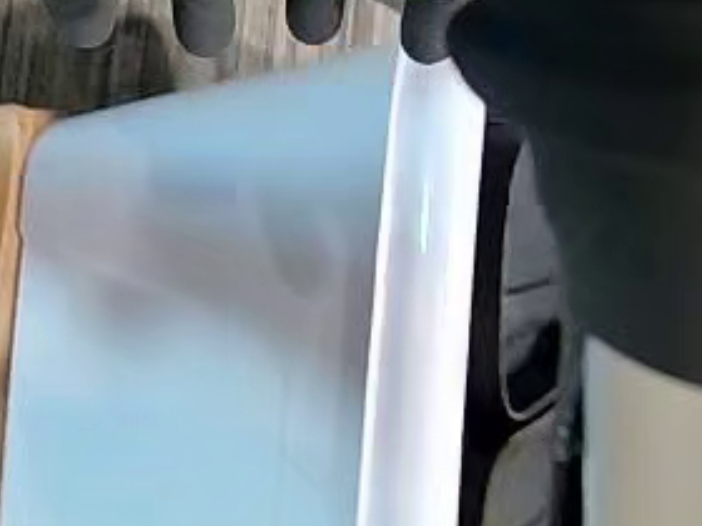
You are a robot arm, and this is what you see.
Q: Let me know the depth of the surface at (602, 459). Use m.
A: The scene depth at the surface at (602, 459) is 0.077 meters.
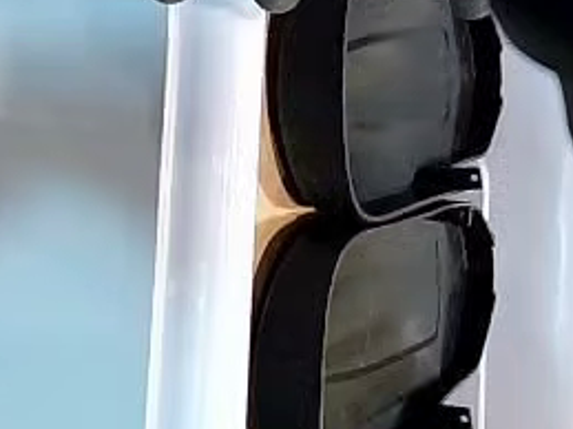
Q: Let me know the depth of the surface at (377, 410). Use m.
A: The scene depth at the surface at (377, 410) is 0.374 meters.
